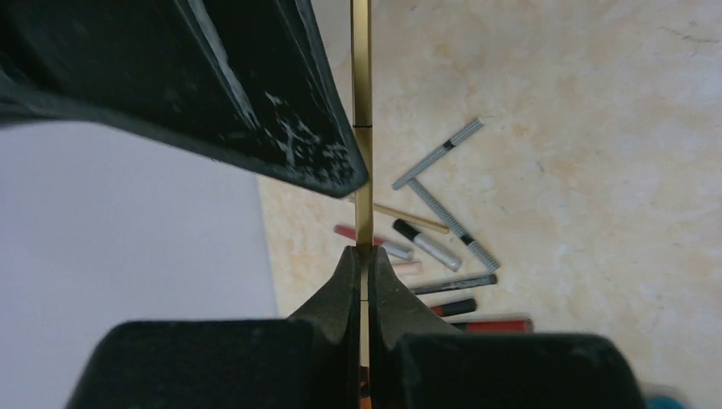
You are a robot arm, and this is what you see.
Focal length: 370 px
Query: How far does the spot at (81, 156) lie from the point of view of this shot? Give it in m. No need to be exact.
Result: 0.51 m
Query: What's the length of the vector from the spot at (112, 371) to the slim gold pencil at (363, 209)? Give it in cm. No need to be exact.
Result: 11 cm
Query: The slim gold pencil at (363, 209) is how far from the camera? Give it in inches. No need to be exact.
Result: 5 in
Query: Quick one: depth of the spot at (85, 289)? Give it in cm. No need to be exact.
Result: 51 cm
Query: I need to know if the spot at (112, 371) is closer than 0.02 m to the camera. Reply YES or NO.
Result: NO
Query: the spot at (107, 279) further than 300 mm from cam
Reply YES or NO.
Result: YES
